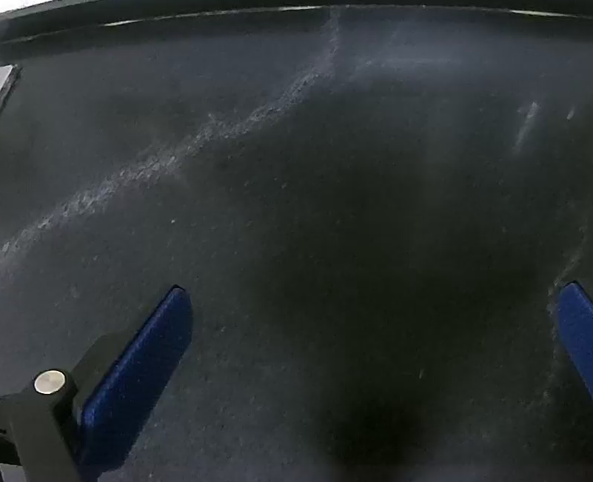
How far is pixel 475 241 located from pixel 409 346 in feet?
0.29

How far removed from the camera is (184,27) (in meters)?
0.44

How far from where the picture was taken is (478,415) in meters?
0.26

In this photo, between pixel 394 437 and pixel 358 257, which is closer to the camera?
pixel 394 437

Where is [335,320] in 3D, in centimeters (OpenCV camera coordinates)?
(2.5, 5.3, 29.9)

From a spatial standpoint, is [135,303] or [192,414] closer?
[192,414]

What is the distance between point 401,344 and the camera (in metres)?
0.28

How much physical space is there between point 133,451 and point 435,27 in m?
0.44

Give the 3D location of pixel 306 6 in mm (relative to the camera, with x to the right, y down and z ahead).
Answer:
(5, -235, 419)

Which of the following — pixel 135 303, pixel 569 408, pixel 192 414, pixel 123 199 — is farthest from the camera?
pixel 123 199

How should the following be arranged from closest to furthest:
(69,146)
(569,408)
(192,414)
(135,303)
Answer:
(569,408) → (192,414) → (135,303) → (69,146)

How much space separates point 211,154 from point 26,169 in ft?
0.69

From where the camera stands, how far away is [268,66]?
0.40 m

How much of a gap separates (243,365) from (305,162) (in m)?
0.16

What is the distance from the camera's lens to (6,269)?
0.36 m

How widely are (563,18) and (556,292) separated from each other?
292 millimetres

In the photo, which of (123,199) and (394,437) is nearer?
(394,437)

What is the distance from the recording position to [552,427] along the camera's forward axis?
244 millimetres

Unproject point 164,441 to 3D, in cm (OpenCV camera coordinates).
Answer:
(-9.4, 14.0, 28.6)

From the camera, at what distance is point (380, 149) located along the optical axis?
0.34 meters

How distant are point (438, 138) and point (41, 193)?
36.2cm

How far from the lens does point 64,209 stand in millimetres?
372

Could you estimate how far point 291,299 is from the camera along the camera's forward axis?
0.31 m
